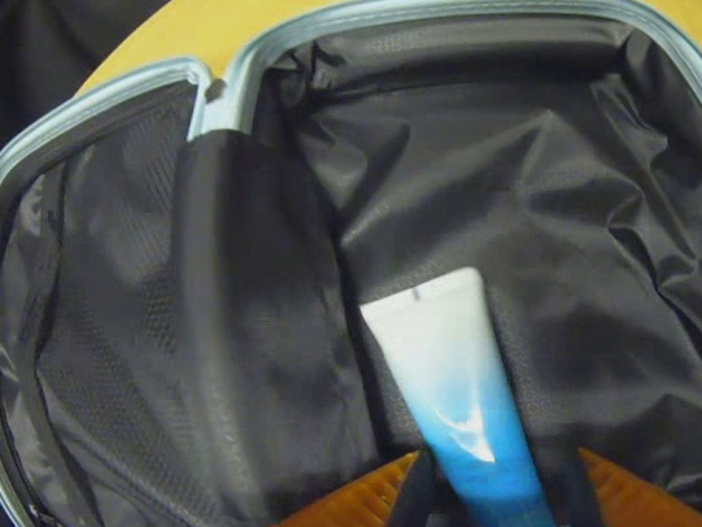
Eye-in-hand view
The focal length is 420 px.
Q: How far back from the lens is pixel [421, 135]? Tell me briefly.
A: 21.4 centimetres.
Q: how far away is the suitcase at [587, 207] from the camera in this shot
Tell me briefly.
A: Roughly 18.6 centimetres.
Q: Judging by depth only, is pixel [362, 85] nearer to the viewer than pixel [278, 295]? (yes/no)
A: no
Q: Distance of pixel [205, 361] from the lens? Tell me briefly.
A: Around 12.8 centimetres.
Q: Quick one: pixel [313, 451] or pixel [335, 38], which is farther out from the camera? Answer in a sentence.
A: Pixel [335, 38] is the more distant one.
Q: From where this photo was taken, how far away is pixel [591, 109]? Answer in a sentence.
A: It's about 19.6 centimetres away.
